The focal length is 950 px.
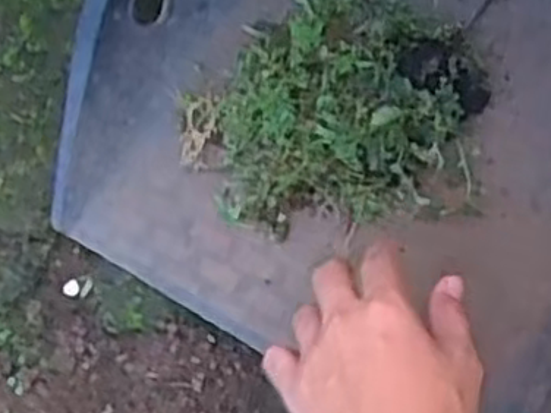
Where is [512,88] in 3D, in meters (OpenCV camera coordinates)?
(0.169, -0.084, 0.671)

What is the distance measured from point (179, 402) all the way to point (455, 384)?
0.837 ft

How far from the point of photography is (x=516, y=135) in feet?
2.146

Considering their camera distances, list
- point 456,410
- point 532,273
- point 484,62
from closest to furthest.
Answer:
point 456,410
point 532,273
point 484,62

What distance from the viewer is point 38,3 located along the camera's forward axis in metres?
0.746

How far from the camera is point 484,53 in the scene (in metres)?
0.689

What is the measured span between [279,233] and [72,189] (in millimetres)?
149

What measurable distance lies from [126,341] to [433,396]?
0.287m

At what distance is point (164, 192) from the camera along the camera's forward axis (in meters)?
0.674

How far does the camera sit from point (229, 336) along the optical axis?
667 mm

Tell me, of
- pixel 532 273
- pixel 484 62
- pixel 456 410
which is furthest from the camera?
pixel 484 62

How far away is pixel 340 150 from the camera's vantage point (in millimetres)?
653

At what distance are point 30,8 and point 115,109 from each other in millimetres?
138

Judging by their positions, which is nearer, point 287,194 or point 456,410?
point 456,410

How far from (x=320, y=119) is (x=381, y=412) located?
0.816 ft

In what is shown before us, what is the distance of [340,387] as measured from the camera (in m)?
0.483

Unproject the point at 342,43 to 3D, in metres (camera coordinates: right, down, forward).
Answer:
(0.046, -0.114, 0.659)

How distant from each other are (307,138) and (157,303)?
15.7 cm

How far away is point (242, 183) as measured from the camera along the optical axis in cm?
67.6

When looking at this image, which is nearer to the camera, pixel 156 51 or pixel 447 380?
pixel 447 380

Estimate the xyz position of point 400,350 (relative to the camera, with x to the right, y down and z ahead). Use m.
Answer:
(0.063, 0.073, 0.478)

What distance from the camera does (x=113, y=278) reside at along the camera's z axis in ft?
2.227
